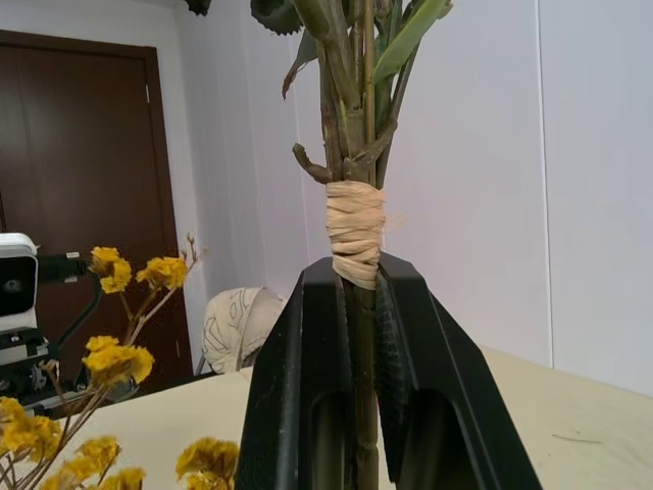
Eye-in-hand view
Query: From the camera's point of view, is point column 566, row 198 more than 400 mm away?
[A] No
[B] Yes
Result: [B]
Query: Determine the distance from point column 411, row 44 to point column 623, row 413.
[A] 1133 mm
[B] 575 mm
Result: [B]
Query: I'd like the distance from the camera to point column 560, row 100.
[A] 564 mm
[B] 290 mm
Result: [A]
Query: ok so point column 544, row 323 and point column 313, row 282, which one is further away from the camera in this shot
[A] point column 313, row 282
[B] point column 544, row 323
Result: [B]
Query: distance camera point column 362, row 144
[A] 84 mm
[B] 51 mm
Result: [A]
